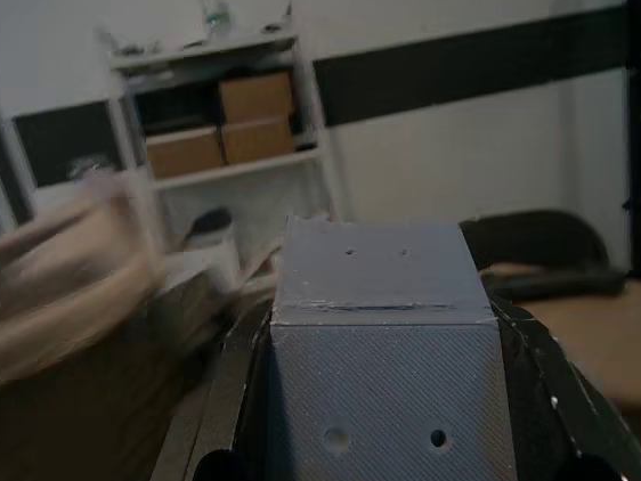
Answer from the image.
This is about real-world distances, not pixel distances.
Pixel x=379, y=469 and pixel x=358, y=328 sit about 2.6 cm from each other.
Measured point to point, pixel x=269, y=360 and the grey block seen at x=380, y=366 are 2.0 cm apart.
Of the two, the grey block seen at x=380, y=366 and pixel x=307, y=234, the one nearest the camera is the grey block seen at x=380, y=366.
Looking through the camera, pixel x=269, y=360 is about 7.9 cm away.
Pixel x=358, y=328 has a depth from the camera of 8.1 cm.
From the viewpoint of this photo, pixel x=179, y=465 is 6.2 cm away.
